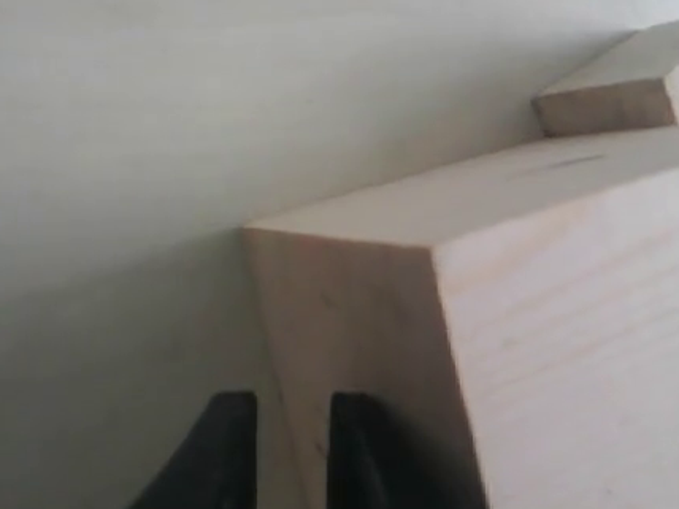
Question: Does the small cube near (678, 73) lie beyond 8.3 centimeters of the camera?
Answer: Yep.

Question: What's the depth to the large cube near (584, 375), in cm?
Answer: Approximately 10.0 centimeters.

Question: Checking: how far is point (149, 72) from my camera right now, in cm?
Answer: Approximately 15.1 centimeters.

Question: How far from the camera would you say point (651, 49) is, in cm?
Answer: Approximately 18.1 centimeters.

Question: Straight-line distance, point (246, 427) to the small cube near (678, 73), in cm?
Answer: Approximately 11.5 centimeters.

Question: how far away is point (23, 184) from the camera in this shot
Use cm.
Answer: Approximately 14.2 centimeters.

